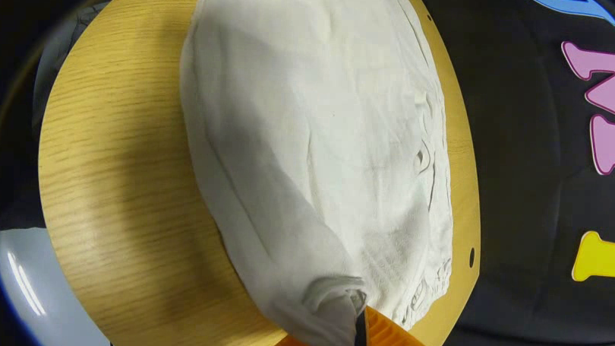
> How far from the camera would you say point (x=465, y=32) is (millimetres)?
571 millimetres.
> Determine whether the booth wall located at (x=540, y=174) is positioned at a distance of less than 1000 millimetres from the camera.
yes
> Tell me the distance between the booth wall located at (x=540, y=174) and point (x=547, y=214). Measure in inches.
About 5.6 inches apart.
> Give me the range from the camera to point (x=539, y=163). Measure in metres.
Around 0.478 metres.
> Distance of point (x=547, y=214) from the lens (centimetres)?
45.3 centimetres, roughly.
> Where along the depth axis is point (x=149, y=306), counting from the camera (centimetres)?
Its depth is about 8.4 centimetres.
